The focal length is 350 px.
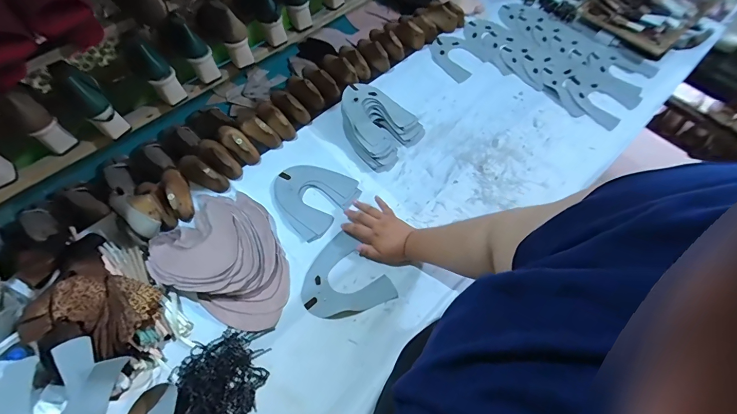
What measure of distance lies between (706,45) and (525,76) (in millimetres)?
556

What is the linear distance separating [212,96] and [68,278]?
2.231 ft

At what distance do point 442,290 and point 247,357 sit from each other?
1.259 feet

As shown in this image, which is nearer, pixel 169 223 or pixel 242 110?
pixel 169 223

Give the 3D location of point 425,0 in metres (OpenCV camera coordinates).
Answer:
(0.206, -0.751, 1.281)

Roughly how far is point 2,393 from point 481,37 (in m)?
1.312

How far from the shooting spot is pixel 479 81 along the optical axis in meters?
0.958

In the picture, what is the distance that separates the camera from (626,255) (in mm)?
228

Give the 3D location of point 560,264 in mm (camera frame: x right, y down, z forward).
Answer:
(147, 44, 270)

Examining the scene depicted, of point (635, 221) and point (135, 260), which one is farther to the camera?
point (135, 260)

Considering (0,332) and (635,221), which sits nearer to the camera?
(635,221)

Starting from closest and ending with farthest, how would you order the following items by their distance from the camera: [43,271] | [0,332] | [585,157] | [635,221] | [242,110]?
[635,221], [0,332], [43,271], [585,157], [242,110]

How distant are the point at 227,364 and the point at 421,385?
0.452 meters

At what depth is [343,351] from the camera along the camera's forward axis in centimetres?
64.9

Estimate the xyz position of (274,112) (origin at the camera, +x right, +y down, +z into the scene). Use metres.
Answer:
(-0.223, -0.224, 0.834)

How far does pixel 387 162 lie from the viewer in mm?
826

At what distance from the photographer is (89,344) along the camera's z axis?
0.596 meters

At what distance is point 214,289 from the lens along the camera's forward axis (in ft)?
2.151

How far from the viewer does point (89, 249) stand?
0.710 meters

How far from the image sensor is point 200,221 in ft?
2.387

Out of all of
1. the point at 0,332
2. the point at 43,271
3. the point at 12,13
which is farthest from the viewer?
the point at 43,271

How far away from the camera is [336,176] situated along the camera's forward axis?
2.682 ft

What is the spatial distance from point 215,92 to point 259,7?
402mm
